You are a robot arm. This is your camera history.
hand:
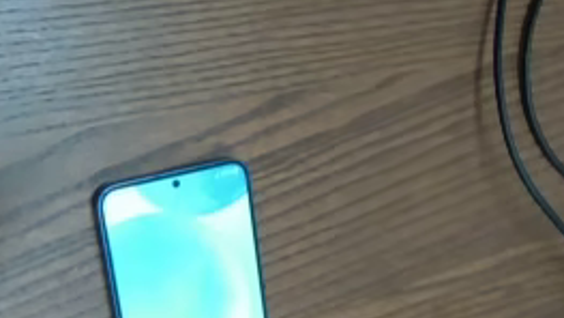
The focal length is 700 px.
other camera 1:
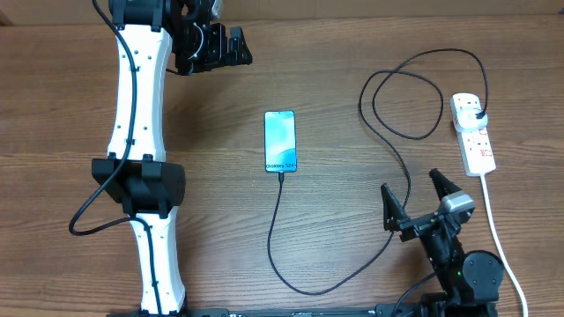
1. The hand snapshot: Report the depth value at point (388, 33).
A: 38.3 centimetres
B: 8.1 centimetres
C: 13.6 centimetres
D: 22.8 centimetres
A
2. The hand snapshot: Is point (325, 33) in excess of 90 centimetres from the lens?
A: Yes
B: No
B
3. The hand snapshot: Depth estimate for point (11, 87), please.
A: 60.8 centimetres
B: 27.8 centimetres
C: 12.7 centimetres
B
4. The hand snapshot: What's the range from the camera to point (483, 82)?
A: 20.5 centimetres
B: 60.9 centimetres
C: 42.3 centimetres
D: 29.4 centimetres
C
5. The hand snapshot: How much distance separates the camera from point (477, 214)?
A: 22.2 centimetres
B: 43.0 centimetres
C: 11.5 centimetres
B
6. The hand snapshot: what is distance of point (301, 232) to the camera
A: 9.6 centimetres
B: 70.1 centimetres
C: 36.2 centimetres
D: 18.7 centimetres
C
